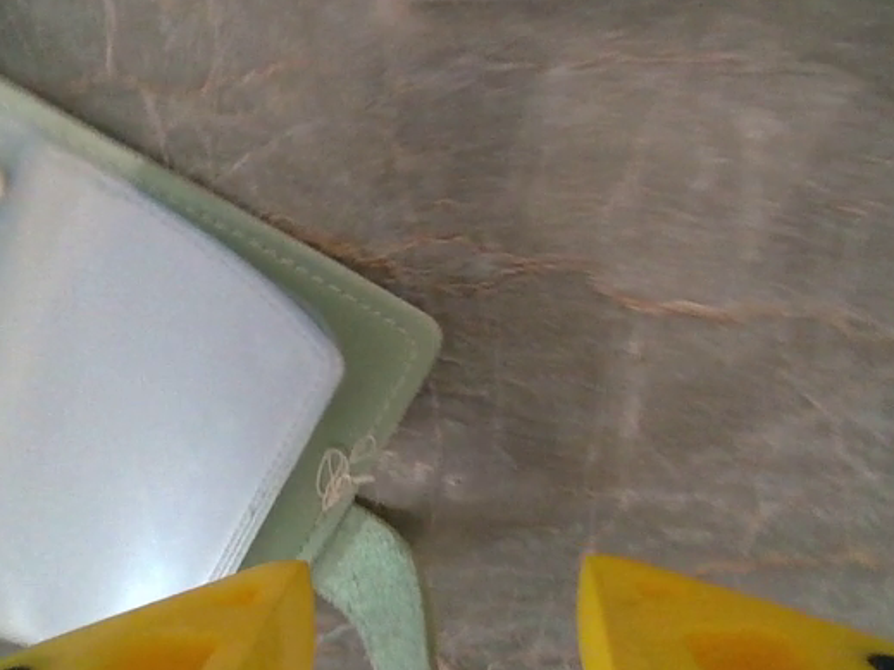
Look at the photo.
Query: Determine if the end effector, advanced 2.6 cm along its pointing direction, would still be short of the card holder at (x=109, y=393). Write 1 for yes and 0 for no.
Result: 1
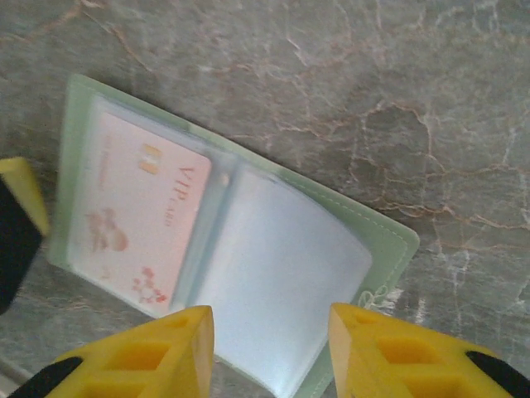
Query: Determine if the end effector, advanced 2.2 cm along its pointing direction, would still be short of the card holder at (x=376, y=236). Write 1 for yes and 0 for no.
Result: 1
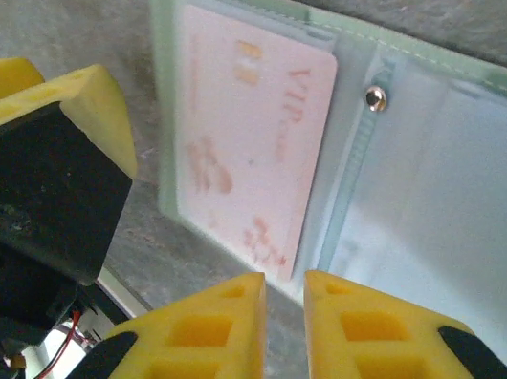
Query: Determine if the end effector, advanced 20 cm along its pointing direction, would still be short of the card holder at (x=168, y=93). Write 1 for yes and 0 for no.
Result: 0
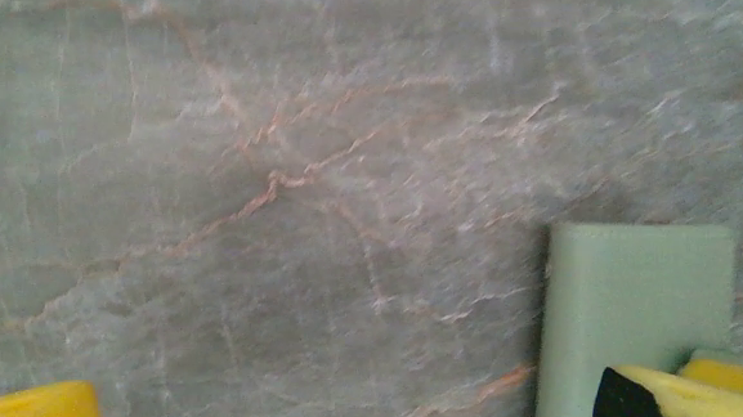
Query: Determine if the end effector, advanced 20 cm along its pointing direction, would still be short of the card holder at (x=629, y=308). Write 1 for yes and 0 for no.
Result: 0
